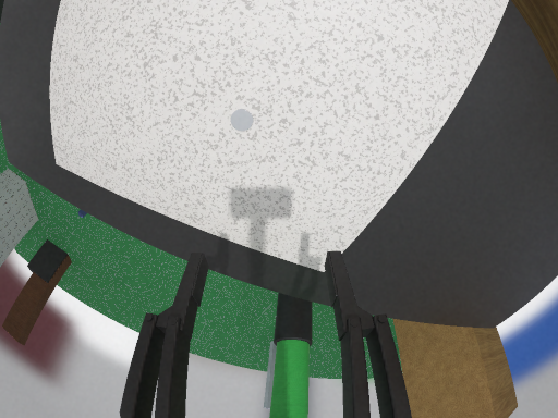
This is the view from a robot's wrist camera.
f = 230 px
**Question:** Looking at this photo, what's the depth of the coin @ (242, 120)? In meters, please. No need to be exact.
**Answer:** 0.18 meters, roughly.

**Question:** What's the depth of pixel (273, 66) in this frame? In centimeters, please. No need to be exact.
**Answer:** 16 centimeters or so.

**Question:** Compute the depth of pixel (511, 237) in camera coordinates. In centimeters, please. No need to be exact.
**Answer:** Close to 24 centimeters.

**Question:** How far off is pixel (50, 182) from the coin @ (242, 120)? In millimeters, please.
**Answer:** Somewhere around 370 millimeters.

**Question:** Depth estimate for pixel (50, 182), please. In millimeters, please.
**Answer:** It's roughly 247 millimeters from the lens.

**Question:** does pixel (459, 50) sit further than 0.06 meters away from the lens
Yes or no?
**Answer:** yes

